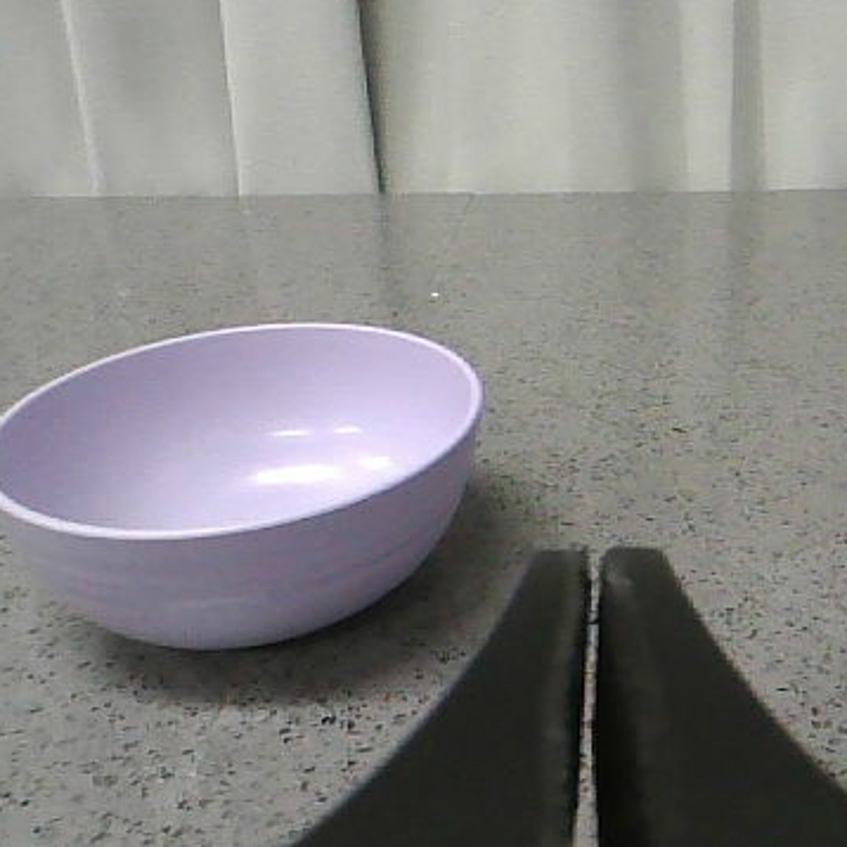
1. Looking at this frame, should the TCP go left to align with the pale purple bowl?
Yes.
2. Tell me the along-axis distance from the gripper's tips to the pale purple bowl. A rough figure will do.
230 mm.
